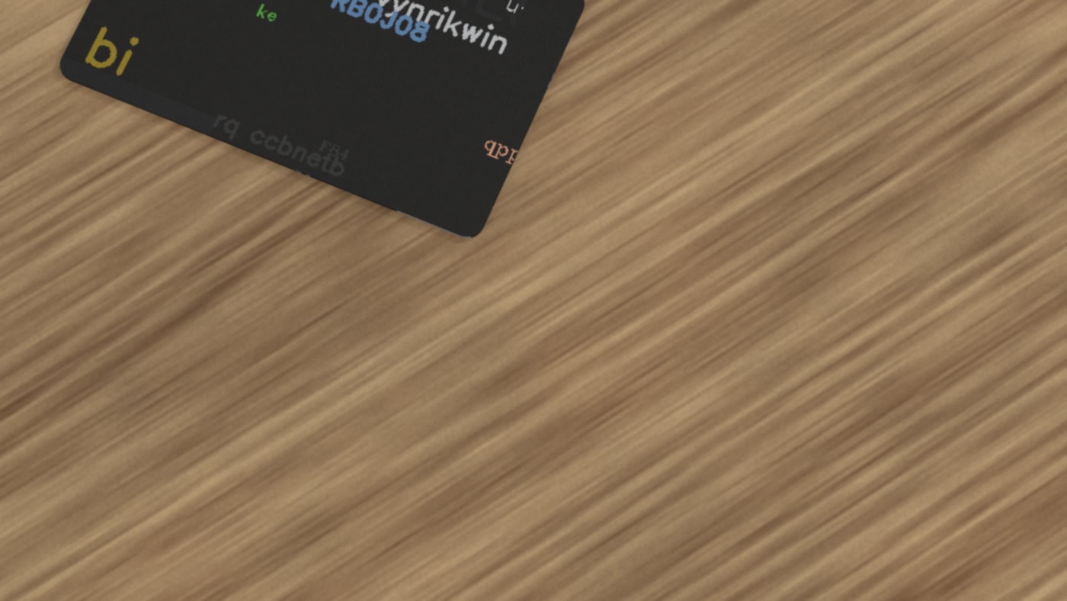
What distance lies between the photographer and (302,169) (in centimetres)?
59.1

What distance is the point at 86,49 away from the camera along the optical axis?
0.598 meters

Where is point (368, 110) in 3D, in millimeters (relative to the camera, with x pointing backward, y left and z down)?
(-594, 31, -35)

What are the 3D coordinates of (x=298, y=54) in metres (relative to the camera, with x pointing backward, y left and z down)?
(-0.598, 0.044, -0.046)

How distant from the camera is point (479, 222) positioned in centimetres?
58.7

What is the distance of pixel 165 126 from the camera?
0.594 m

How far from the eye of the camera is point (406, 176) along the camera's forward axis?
59.0 centimetres

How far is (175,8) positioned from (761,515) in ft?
0.480

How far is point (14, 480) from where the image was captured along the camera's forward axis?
1.877 feet

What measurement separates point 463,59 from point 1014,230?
0.351 ft

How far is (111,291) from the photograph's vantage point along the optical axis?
584mm

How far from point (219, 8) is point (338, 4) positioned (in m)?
0.022

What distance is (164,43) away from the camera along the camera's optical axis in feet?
1.965

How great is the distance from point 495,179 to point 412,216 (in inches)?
0.66

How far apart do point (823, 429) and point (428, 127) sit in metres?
0.092

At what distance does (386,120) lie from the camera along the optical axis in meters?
0.594

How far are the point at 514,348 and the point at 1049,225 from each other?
101 mm

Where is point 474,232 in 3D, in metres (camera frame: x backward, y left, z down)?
(-0.587, 0.011, -0.013)
